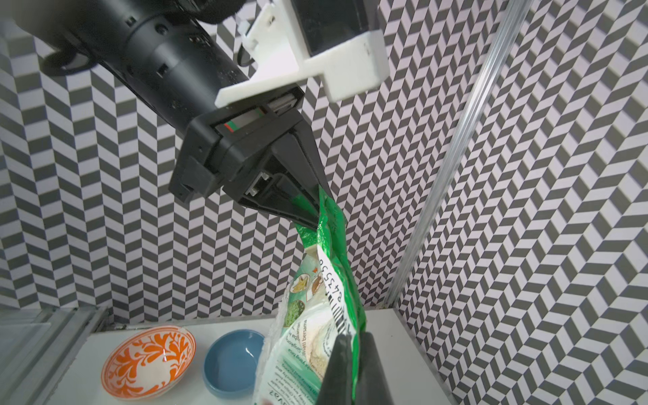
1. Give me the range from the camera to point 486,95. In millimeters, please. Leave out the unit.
529
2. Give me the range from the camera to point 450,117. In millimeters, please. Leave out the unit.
558
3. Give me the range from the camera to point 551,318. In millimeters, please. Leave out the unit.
404
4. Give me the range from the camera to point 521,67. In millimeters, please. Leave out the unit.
471
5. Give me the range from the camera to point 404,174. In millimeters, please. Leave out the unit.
590
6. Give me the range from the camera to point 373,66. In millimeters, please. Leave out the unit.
98
